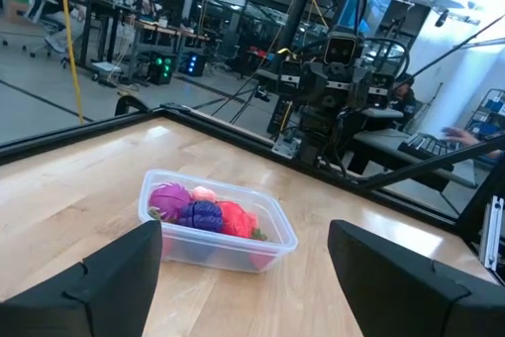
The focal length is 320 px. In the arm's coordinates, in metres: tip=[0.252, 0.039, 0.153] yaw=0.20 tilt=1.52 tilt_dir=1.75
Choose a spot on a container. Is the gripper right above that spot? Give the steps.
Container: pixel (211, 249)
Spot straight below the gripper: below the image
Offset right in the image ~ 0.022 m
Offset up in the image ~ 0.182 m
Image right, in the arm's axes = (cos(yaw), sin(yaw)) = (cos(0.20), sin(0.20)) = (0.980, 0.199)
Image up, in the arm's axes = (-sin(yaw), cos(yaw)) = (-0.199, 0.980)
Move = offset right * image right + offset up * image up = 0.022 * (0.980, 0.199) + 0.182 * (-0.199, 0.980) = (-0.015, 0.183) m
Goal = tip + move = (0.252, 0.039) + (-0.015, 0.183) = (0.237, 0.222) m
Distance to move = sqrt((-0.015)**2 + 0.183**2) = 0.184 m
Lined up (within 0.02 m)? 0.184 >= 0.02, so no
